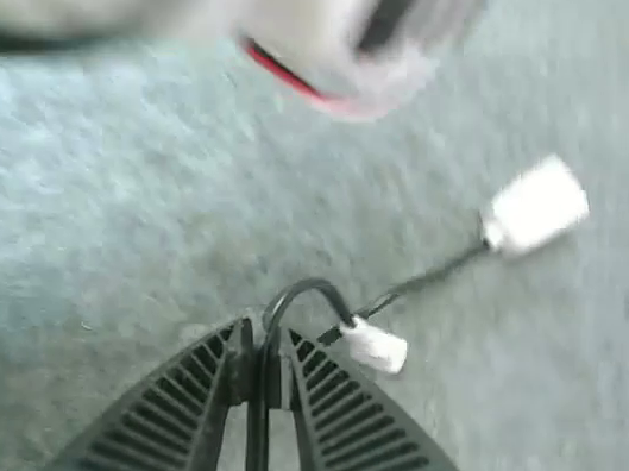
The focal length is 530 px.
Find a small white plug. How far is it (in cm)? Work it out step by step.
Pixel: (375, 344)
Edge pixels: (339, 329), (404, 362)
Size in pixels = √((404 - 339)² + (362 - 329)²) = 73 px
Actual size ≈ 3.5 cm
Depth = focal length × actual size / size in pixels = 530 × 3.5 / 73 = 25.4 cm
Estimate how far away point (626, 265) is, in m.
0.314
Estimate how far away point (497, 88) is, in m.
0.326
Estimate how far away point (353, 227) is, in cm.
26.8
